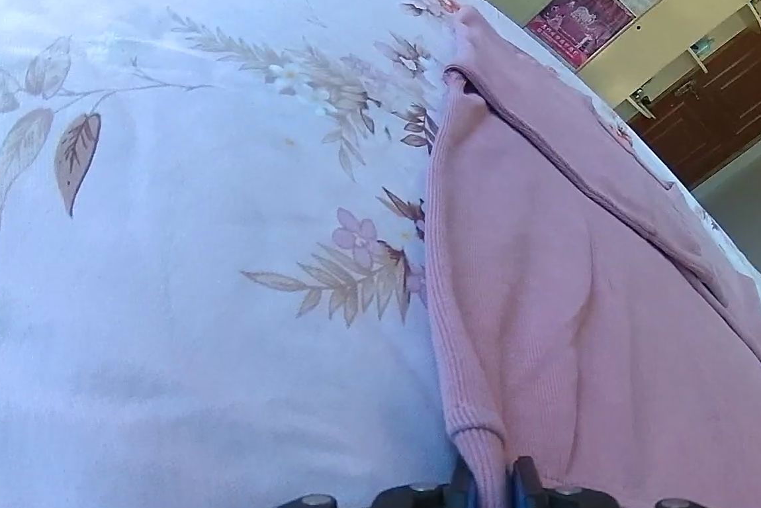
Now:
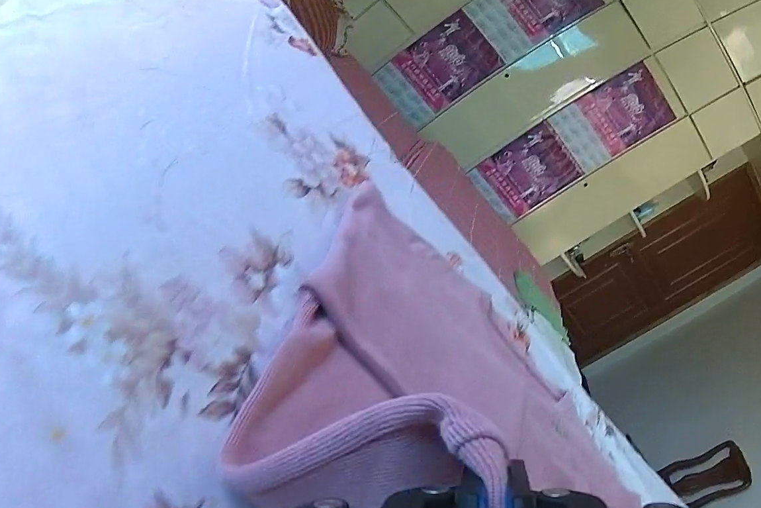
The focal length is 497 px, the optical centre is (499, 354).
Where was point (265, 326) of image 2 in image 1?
[428, 94]
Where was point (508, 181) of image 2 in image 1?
[561, 35]
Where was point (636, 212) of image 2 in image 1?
[693, 49]
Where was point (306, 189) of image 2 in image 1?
[419, 10]
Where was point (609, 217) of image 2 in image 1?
[668, 57]
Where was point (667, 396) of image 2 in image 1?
[752, 229]
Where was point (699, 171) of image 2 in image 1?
[748, 4]
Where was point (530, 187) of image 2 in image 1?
[584, 36]
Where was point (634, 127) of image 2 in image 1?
out of view
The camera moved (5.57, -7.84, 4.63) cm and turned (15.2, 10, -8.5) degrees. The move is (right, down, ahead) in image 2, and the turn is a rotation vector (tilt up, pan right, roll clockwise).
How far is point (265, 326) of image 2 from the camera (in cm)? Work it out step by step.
In image 1: (428, 94)
Lens distortion: too large to triangulate
Depth: about 25.6 cm
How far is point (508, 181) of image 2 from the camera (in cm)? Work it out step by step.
In image 1: (561, 35)
Lens distortion: too large to triangulate
Depth: about 264.2 cm
